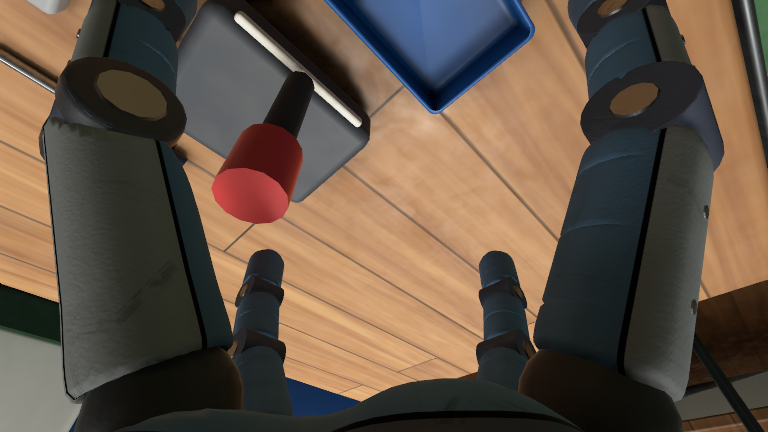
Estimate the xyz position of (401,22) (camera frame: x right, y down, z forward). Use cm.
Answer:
(1.4, -15.9, 27.5)

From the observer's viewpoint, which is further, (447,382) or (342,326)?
(342,326)

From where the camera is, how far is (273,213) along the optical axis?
169mm

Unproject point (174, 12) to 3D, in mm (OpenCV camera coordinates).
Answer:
(-50, -48, 79)

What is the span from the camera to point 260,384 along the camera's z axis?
0.349 feet

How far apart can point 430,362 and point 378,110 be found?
0.618 metres

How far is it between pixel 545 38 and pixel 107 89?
0.324 meters

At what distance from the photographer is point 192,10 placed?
0.092 metres

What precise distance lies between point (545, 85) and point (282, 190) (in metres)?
0.277

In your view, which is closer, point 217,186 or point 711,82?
point 217,186

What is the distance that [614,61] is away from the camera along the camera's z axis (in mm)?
66

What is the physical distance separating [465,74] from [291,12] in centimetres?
15.4

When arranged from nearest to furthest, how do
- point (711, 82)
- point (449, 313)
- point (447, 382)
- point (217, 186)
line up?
point (447, 382) → point (217, 186) → point (711, 82) → point (449, 313)

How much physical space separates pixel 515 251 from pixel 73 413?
250.2 centimetres

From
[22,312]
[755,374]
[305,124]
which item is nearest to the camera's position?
[305,124]

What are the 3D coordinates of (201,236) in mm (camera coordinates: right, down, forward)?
(-30, 3, 56)

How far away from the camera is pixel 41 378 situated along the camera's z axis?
70.26 inches

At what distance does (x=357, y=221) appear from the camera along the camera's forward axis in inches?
17.41

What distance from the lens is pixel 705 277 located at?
527mm

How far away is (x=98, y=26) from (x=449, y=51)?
0.275 meters

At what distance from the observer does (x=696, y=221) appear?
4.8 cm

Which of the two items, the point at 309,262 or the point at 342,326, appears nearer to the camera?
the point at 309,262

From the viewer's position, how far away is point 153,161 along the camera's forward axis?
5.4cm
